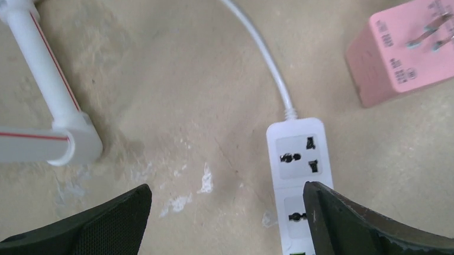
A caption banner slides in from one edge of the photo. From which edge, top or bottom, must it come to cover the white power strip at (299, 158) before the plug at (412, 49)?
bottom
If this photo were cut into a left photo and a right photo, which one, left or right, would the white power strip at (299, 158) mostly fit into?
right
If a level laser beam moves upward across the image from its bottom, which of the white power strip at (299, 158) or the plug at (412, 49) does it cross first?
the white power strip
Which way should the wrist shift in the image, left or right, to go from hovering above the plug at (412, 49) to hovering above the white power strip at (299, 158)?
left
